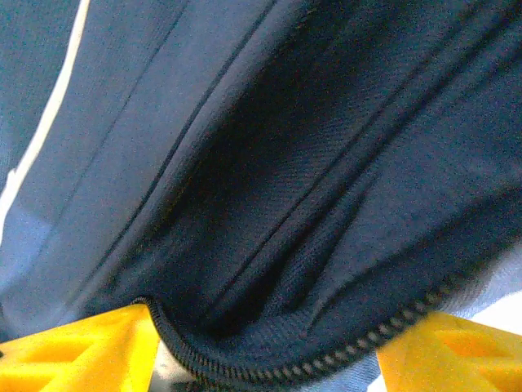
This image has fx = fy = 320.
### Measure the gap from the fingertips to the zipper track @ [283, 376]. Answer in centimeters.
about 2.0 cm

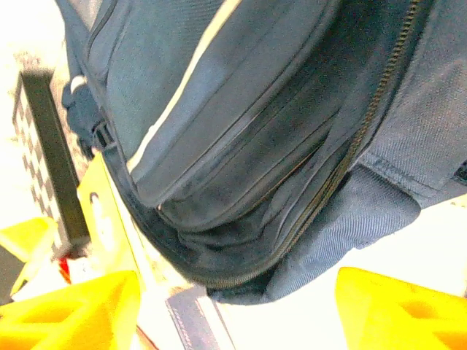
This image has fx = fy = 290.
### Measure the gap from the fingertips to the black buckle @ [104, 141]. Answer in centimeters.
about 28.2 cm

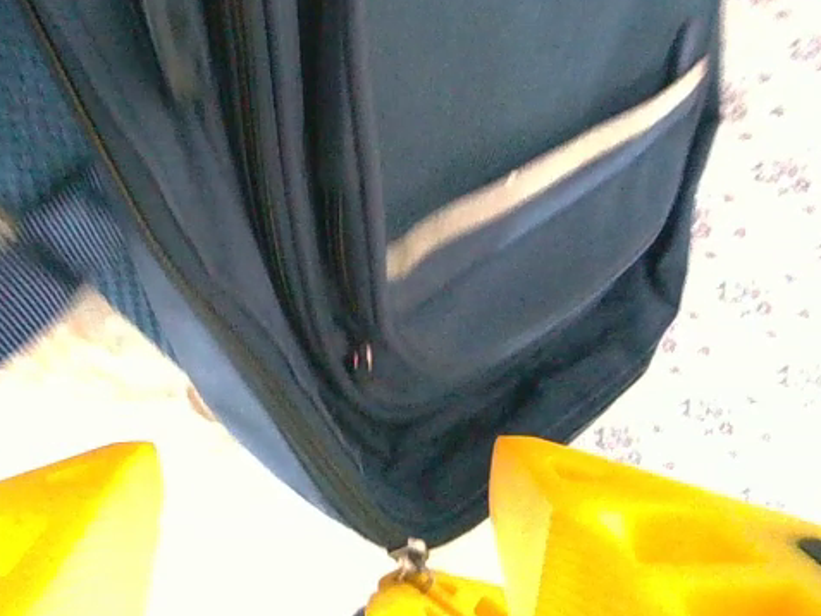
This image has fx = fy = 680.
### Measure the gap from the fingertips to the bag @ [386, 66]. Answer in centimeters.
about 9.7 cm

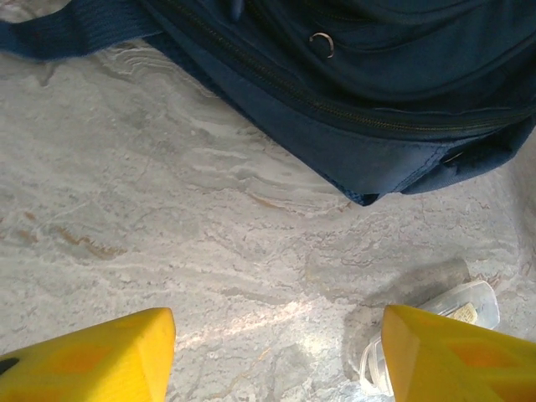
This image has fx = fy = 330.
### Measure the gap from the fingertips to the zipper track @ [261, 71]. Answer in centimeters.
about 10.3 cm

